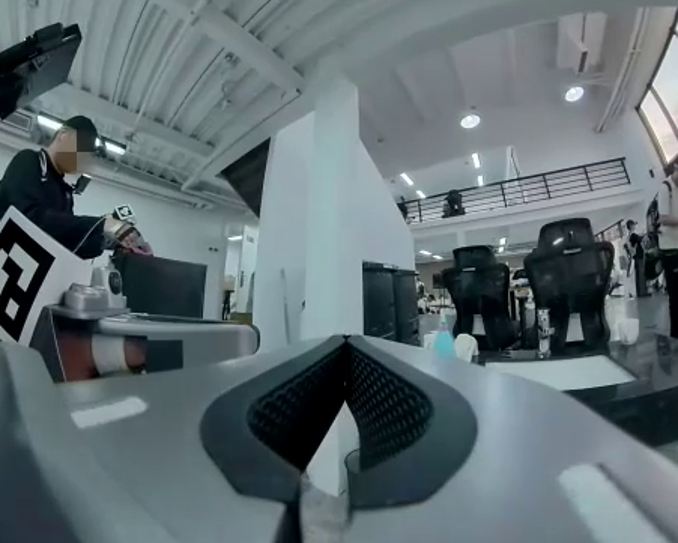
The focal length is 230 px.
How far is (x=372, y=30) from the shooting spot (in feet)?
3.435

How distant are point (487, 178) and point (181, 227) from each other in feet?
27.305

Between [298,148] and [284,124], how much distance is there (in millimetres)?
348

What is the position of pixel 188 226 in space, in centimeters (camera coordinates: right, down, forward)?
(-290.0, -76.7, 390.6)

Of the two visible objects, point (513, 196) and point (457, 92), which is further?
point (513, 196)

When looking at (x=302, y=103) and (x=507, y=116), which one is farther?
(x=507, y=116)

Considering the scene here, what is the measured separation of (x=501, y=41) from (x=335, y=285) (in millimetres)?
5294

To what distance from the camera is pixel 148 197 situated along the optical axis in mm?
3297

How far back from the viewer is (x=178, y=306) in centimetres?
93.7

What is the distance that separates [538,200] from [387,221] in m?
4.121

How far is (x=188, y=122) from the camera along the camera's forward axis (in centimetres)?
199.1

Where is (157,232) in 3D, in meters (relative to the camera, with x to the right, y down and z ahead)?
(-3.283, -0.572, 3.482)

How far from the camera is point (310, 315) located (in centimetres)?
117.3

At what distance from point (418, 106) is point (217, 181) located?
5.007m

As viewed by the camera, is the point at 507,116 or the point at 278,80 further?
the point at 507,116

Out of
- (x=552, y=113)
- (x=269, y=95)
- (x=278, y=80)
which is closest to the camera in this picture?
(x=278, y=80)

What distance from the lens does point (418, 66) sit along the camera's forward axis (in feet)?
11.273

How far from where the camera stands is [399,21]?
3.010 ft

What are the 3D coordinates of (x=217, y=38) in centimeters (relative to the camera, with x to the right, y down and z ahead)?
(-88.3, -153.2, 95.6)

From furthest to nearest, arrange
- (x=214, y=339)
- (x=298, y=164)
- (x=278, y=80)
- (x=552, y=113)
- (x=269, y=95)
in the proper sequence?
(x=552, y=113), (x=298, y=164), (x=269, y=95), (x=278, y=80), (x=214, y=339)

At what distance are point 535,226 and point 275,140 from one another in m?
6.049

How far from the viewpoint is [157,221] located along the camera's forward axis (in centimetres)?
347.1

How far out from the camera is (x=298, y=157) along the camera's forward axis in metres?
2.169
